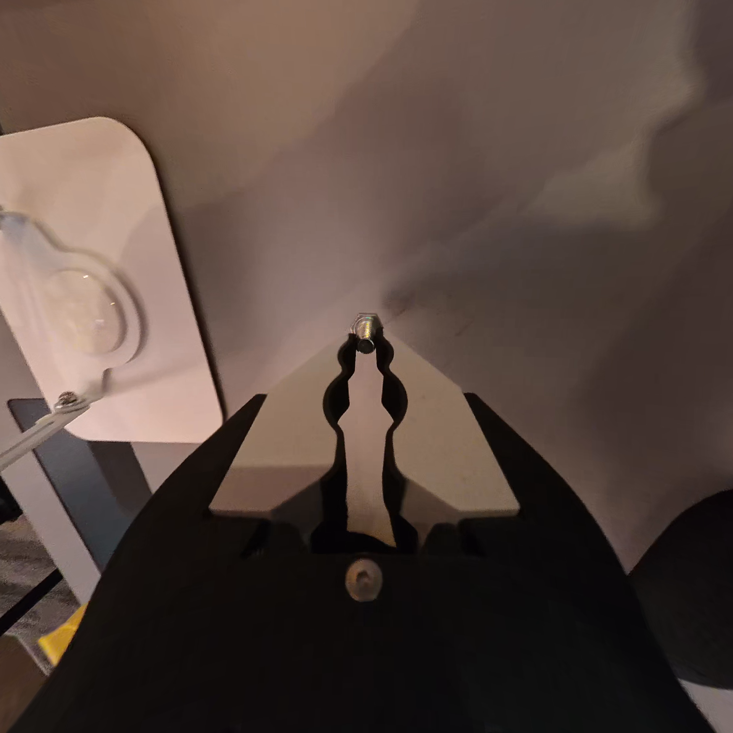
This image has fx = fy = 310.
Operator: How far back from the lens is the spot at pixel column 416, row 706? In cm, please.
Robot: 3.8 centimetres
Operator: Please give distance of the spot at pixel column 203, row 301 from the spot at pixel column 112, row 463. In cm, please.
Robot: 20.2 centimetres
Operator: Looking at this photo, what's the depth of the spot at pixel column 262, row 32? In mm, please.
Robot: 159 millimetres
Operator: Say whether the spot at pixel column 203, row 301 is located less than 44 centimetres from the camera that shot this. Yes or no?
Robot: yes
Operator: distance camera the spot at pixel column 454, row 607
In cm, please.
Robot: 4.6 centimetres
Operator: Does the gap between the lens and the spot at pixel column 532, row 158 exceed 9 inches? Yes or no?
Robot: no
